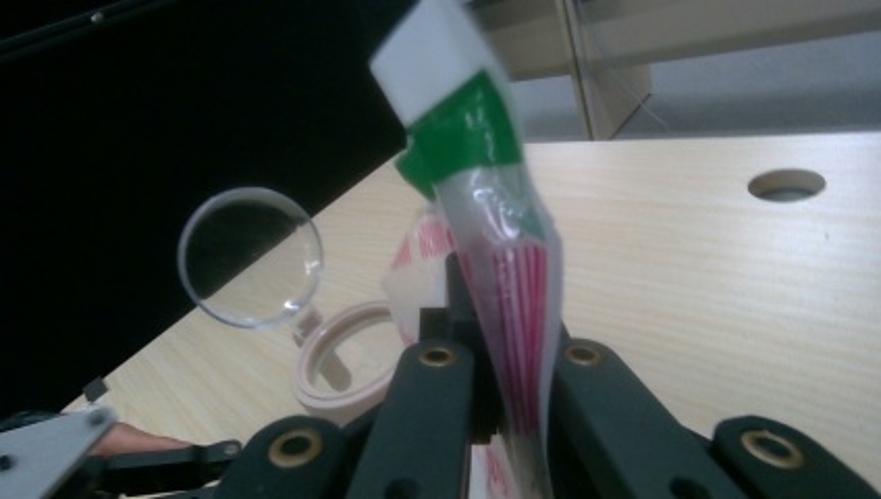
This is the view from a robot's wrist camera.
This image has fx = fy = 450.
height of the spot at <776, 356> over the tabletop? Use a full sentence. Measured up from the tabletop, the spot at <776, 356> is at 0 mm.
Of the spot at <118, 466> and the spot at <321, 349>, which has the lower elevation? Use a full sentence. Of the spot at <118, 466> and the spot at <321, 349>, the spot at <321, 349> is lower.
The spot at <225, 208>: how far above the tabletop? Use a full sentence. Relative to the tabletop, the height of the spot at <225, 208> is 174 mm.
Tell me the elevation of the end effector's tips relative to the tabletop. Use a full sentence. The tool tip's height over the tabletop is 178 mm.
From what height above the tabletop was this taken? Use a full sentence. The camera is 244 mm above the tabletop.
